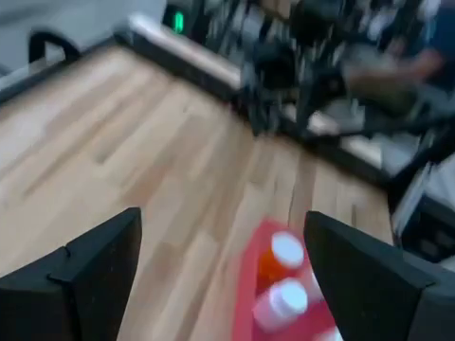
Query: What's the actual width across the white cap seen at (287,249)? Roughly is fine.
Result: 5 cm.
